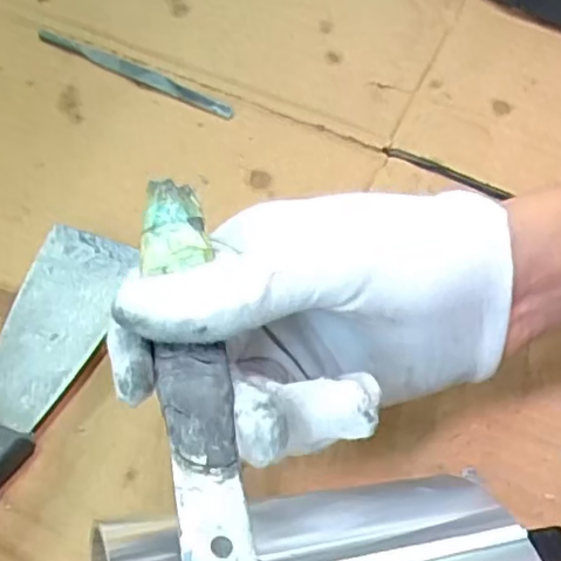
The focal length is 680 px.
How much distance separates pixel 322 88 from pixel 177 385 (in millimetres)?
234

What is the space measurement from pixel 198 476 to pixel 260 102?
244 millimetres

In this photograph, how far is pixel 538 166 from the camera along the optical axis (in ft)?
1.127

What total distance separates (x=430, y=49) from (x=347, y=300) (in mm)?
241

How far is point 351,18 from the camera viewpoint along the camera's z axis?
0.396 meters

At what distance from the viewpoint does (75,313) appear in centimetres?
28.8

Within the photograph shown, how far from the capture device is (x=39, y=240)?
0.314m

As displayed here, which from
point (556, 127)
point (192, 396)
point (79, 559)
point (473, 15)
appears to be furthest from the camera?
point (473, 15)

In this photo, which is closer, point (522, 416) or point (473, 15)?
point (522, 416)

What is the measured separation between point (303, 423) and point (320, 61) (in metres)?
0.243

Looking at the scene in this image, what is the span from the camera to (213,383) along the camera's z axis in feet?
0.610

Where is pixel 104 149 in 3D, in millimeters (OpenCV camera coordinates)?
(-89, -66, 343)

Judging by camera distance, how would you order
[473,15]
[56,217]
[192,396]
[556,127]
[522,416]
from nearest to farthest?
1. [192,396]
2. [522,416]
3. [56,217]
4. [556,127]
5. [473,15]

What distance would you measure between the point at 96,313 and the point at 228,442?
0.443ft

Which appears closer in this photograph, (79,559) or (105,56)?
(79,559)

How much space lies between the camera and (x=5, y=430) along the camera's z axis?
0.850 ft

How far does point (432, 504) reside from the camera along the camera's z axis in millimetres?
199

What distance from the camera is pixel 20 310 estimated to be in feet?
0.951

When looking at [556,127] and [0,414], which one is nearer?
[0,414]

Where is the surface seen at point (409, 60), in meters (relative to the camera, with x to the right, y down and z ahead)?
(0.072, -0.123, 0.382)

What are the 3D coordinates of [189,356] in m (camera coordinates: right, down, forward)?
(-0.025, 0.021, 0.189)

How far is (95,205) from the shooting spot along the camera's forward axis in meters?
0.324

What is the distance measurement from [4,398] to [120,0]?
0.251m
